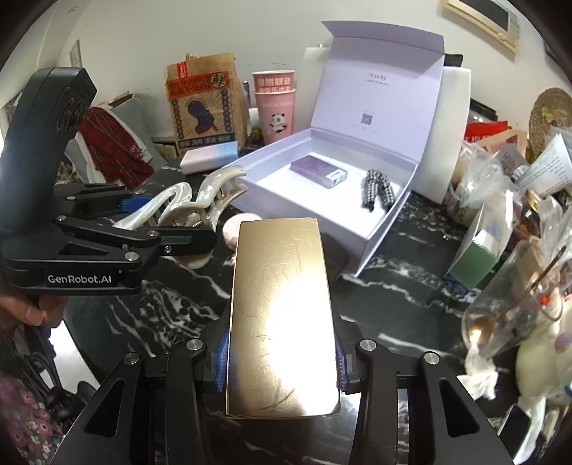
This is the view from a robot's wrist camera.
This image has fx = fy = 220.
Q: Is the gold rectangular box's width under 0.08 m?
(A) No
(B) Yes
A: B
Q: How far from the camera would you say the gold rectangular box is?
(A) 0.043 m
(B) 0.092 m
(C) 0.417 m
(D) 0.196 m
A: B
